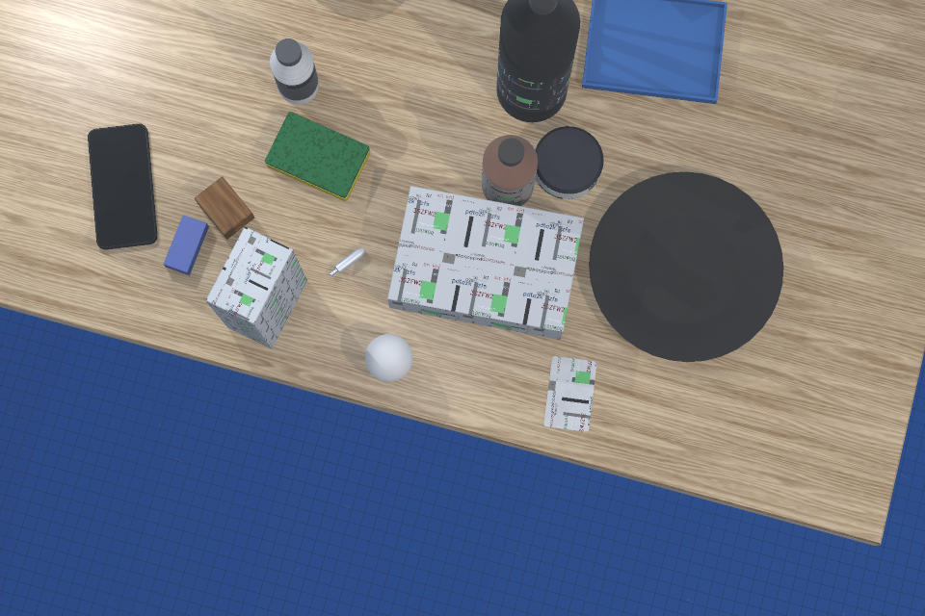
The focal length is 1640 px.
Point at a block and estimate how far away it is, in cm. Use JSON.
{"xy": [224, 208], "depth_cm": 198.2}
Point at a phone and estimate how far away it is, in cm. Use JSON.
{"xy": [122, 187], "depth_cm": 200.8}
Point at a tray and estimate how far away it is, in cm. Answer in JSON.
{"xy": [656, 48], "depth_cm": 204.5}
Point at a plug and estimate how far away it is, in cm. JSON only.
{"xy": [348, 261], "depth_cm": 198.7}
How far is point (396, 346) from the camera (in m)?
1.925
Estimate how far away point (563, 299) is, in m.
1.930
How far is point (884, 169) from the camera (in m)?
2.019
